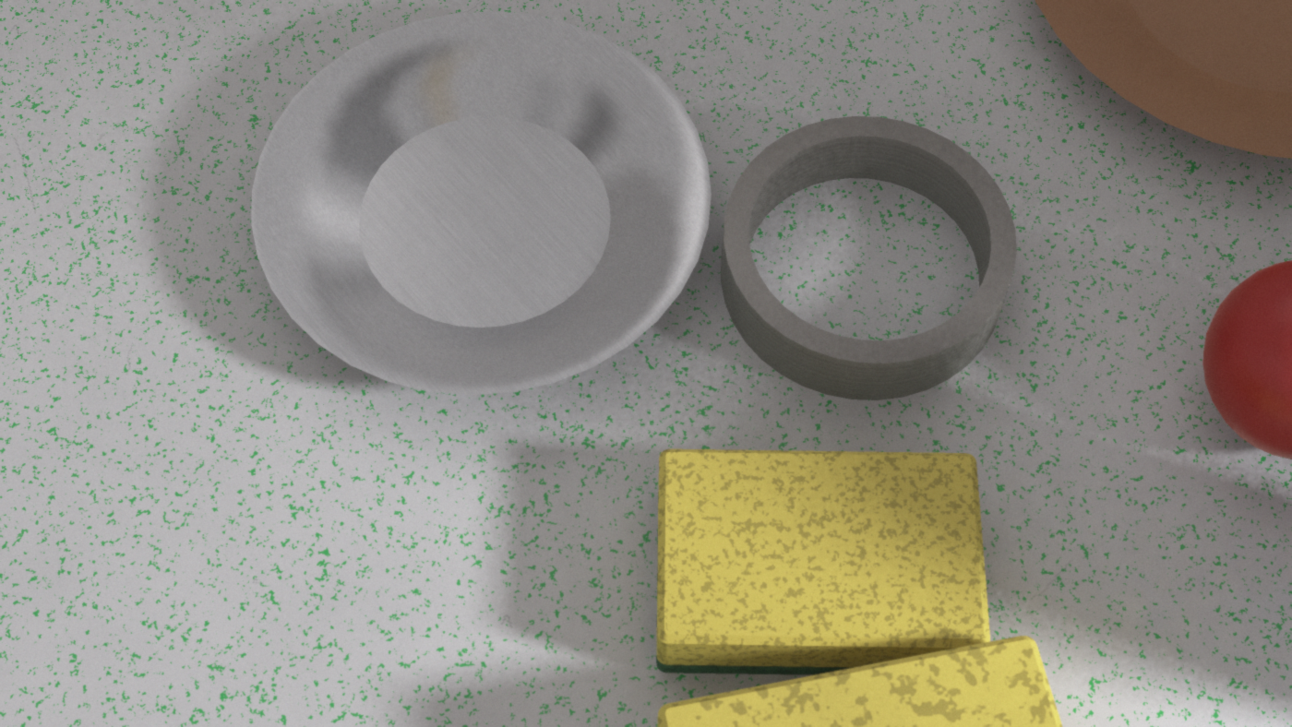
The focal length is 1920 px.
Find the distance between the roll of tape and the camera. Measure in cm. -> 63.1
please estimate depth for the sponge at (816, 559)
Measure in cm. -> 54.6
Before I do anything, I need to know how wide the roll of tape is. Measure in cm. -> 9.1
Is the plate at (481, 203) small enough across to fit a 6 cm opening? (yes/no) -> No.
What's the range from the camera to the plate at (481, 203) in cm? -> 63.1
